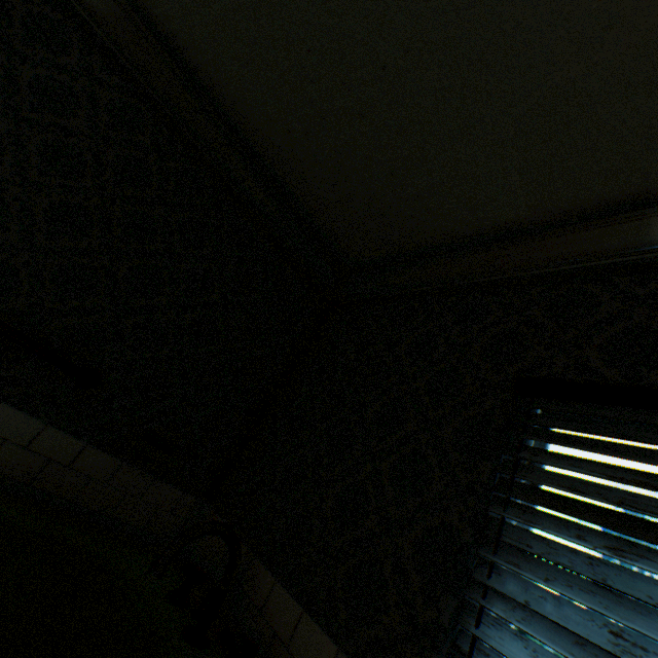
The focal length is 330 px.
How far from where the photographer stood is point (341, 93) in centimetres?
169

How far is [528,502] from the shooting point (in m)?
1.12

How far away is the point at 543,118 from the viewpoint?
1379 mm

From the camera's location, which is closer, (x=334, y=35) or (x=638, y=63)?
(x=638, y=63)

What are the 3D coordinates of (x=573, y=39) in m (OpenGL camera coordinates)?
(0.86, 1.02, -1.16)

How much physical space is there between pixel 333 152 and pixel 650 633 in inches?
90.4

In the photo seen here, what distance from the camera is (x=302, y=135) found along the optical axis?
2002 mm

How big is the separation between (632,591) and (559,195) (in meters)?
1.54

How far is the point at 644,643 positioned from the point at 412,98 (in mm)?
2047

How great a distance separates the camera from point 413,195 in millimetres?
1960

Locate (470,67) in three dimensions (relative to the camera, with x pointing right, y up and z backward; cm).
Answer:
(59, 108, -136)

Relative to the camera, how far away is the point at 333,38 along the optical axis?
1.52m

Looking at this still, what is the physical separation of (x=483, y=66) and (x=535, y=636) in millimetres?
1970

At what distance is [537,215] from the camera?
1.70 meters

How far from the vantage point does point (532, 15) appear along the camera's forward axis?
3.83 ft

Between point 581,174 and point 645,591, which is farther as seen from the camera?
point 581,174

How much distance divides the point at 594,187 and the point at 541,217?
25 centimetres

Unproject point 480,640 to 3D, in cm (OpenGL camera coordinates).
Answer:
(46, -95, -101)

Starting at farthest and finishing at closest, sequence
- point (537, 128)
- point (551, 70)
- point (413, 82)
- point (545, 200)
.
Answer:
point (545, 200)
point (413, 82)
point (537, 128)
point (551, 70)

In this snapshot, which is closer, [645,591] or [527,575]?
[645,591]

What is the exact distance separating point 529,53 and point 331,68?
87 centimetres

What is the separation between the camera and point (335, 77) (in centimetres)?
165

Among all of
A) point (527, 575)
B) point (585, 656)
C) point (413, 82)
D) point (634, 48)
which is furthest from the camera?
point (413, 82)
